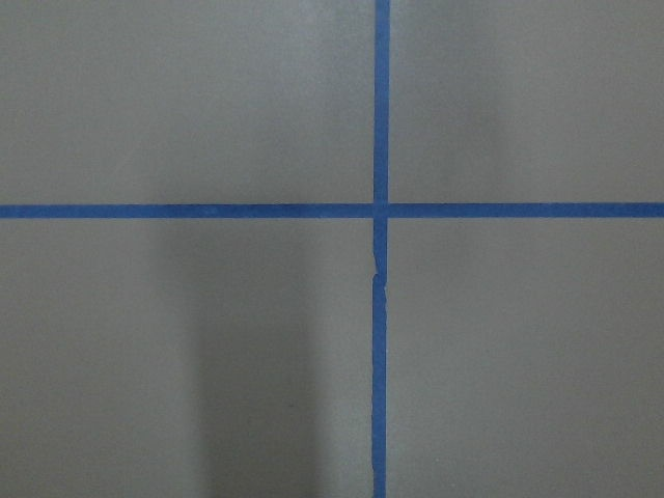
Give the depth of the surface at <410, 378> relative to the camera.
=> about 33.9 centimeters
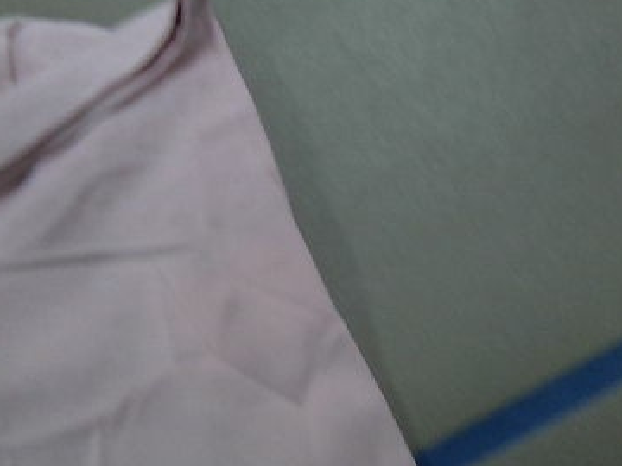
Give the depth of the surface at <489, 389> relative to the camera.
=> about 20.9 centimeters
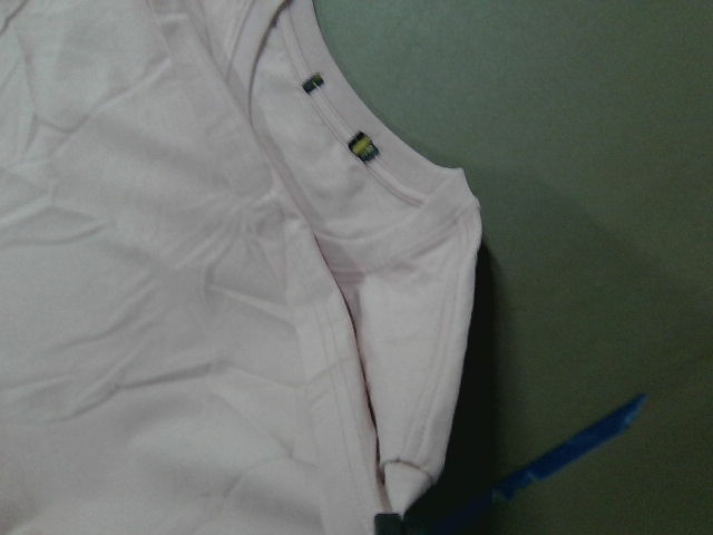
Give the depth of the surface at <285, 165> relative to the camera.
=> about 30.7 centimeters
